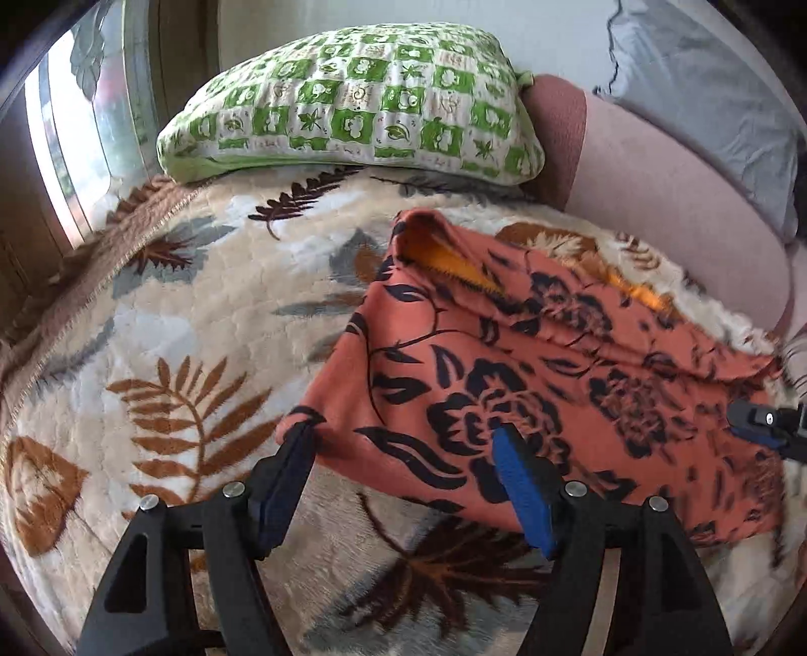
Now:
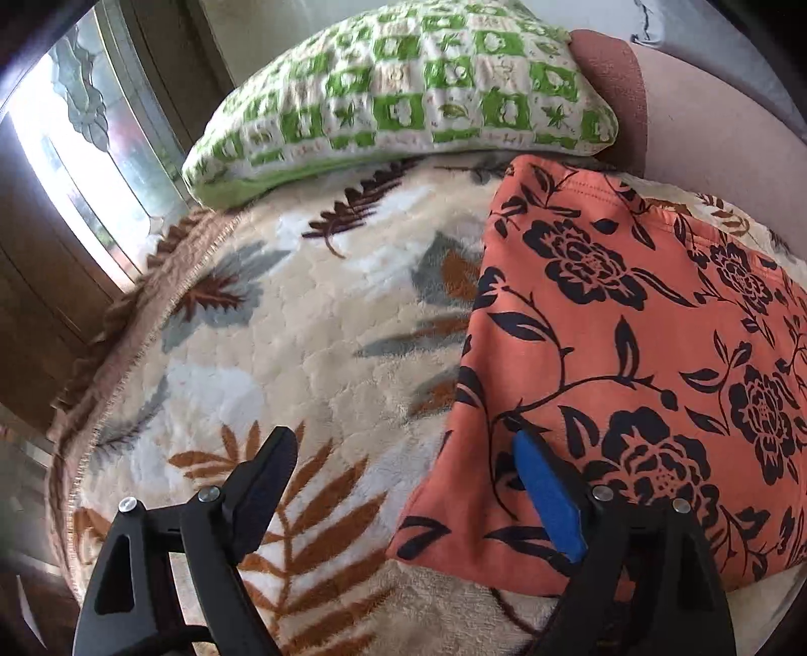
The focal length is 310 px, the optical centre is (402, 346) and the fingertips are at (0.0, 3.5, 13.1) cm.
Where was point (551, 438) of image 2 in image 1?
[423, 368]
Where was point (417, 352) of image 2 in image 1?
[322, 315]
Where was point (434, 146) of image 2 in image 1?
[374, 158]
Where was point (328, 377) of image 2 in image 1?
[250, 327]
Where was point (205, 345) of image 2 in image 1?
[151, 296]
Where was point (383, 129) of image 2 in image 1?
[335, 138]
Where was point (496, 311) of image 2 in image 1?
[389, 284]
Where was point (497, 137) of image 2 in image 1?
[429, 159]
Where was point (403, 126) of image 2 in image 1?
[353, 138]
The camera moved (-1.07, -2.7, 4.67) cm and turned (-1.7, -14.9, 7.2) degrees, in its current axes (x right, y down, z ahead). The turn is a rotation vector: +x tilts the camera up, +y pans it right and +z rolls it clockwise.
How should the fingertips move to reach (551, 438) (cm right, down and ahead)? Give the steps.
In image 1: (423, 368)
Lens distortion: too large to triangulate
Estimated depth ≈ 10.9 cm
Right of the camera ≈ 5.9 cm
Down from the camera ≈ 3.6 cm
Offset = (right, down, depth) − fingertips = (5.9, 3.6, 10.9) − (0.0, 3.5, 13.1) = (5.9, 0.1, -2.2) cm
Would the fingertips close on that exact spot? no
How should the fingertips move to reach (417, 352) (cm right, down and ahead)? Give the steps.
In image 1: (322, 315)
Lens distortion: small
Corrected for the turn = (322, 315) rotated by (1.7, 14.9, -7.2) degrees = (400, 312)
Disparity in y = 312 − 352 = -40 px
Pixels from centre = 312 − 346 = -34 px
Depth = (focal length × move down − pixels from centre × move ahead) / disparity = (310 × (-2.7) − (-34) × 4.67) / (-40) = (-837 − (-158.78)) / (-40) = -678.22 / (-40) = 17.0 cm
Right of the camera = (x − centre x) × depth / focal length = (417 − 402) × 17.0 / 310 = 0.8 cm
Down from the camera = (y − centre y) × depth / focal length = (352 − 346) × 17.0 / 310 = 0.3 cm
Offset = (right, down, depth) − fingertips = (0.8, 0.3, 17.0) − (0.0, 3.5, 13.1) = (0.8, -3.2, 3.9) cm
Would the fingertips close on that exact spot? no
